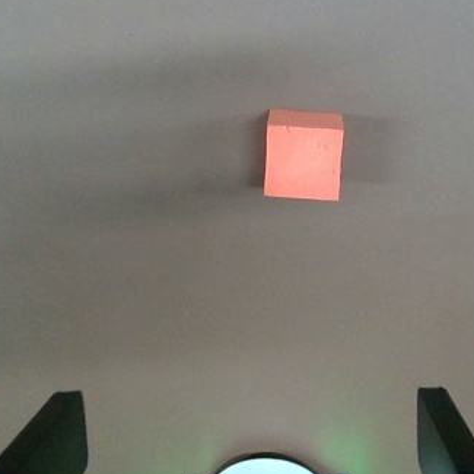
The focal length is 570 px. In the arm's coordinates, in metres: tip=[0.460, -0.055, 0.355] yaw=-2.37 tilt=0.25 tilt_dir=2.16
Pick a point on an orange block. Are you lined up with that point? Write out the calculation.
Orange block: at (304, 139)
Going straight down, the gripper lands at: (288, 131)
Offset right in the picture ~ 0.012 m
Offset up in the picture ~ -0.006 m
Picture right, in the arm's axes = (cos(yaw), sin(yaw)) = (cos(-2.37), sin(-2.37)) = (-0.717, -0.697)
Picture up, in the arm's axes = (-sin(yaw), cos(yaw)) = (0.697, -0.717)
Move = offset right * picture right + offset up * picture up = 0.012 * (-0.717, -0.697) + (-0.006) * (0.697, -0.717) = (-0.013, -0.004) m
Goal = tip + move = (0.460, -0.055) + (-0.013, -0.004) = (0.447, -0.059) m
Distance to move = sqrt((-0.013)**2 + (-0.004)**2) = 0.014 m
Lined up (within 0.02 m)? 0.014 < 0.02, so yes
